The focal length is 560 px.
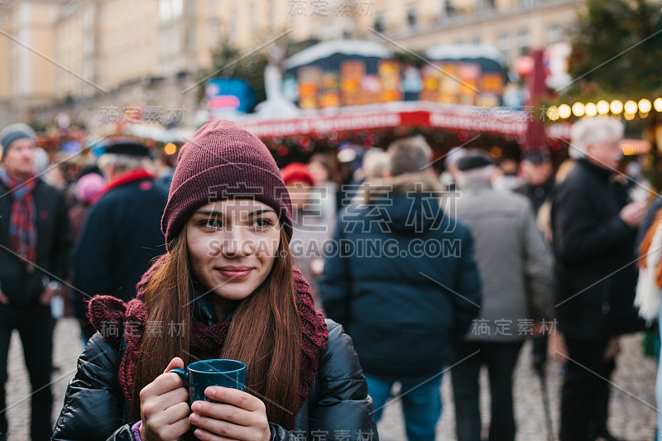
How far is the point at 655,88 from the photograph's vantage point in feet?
15.5

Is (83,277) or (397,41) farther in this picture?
(397,41)

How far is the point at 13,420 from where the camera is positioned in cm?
339

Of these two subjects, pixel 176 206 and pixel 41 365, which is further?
pixel 41 365

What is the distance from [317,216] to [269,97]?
15999mm

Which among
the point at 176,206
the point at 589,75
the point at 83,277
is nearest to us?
the point at 176,206

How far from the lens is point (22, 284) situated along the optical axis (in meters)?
3.15

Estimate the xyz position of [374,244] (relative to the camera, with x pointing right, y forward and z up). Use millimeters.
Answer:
(204, 2633, -113)

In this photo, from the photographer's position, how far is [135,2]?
20.6 metres

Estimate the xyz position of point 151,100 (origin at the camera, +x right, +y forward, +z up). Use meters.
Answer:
(-0.96, 2.99, 0.64)

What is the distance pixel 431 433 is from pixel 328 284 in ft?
3.05

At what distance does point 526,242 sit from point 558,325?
1.82 feet

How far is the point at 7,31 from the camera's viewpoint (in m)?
2.76

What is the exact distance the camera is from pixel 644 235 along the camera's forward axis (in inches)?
114

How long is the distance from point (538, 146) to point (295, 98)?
13.3m

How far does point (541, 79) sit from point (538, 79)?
0.05 meters

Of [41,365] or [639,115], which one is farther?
[639,115]

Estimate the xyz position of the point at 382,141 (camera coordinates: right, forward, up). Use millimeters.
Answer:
(1302, 14125, 2000)

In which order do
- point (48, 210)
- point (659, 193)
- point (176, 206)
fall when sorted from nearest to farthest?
point (176, 206) < point (48, 210) < point (659, 193)

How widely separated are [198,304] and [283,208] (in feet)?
0.99

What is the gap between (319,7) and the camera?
2959 millimetres

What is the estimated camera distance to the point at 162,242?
2641mm

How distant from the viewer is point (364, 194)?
2.77 meters
